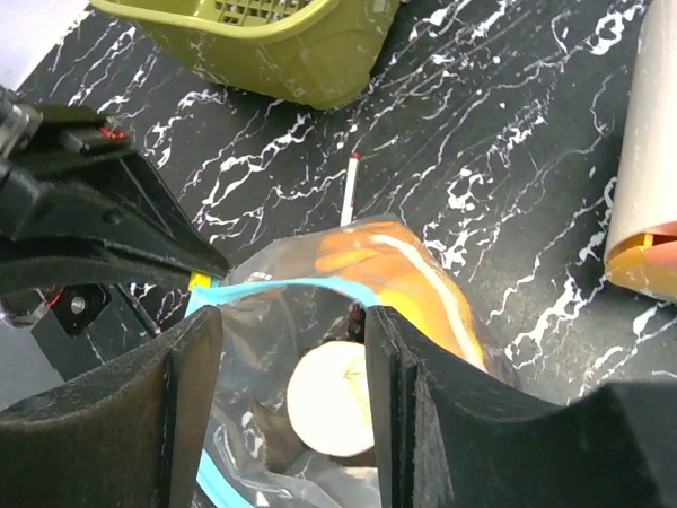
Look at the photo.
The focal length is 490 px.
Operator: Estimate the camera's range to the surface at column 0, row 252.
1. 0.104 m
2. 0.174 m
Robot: 2
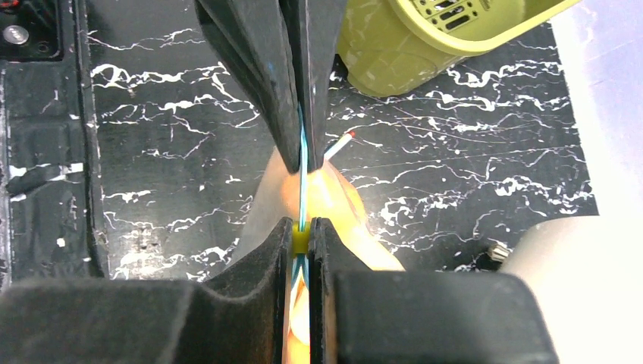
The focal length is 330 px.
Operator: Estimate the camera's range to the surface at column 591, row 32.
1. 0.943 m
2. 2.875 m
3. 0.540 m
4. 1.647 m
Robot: 3
